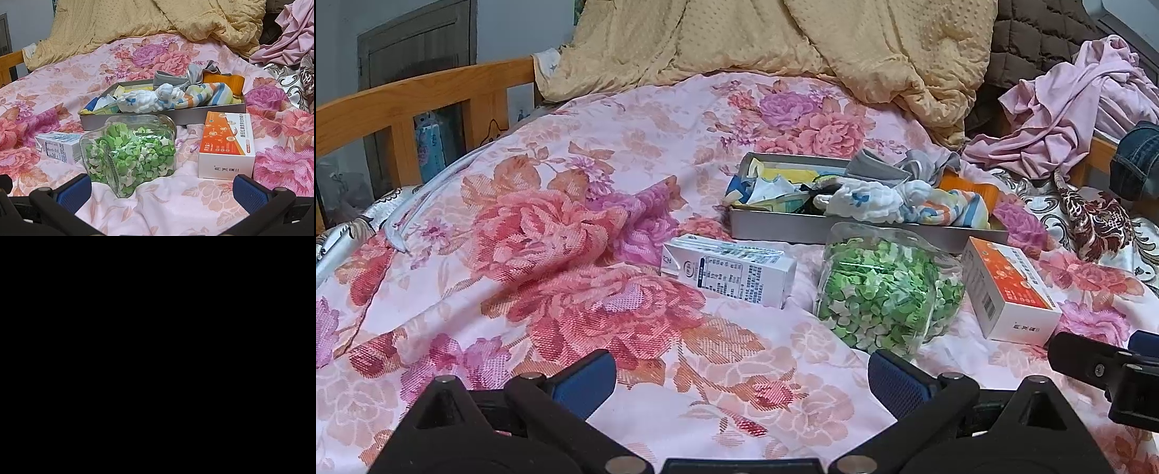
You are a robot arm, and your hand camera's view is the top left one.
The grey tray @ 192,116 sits 407 millimetres from the camera.
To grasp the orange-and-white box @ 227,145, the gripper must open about 74 millimetres.
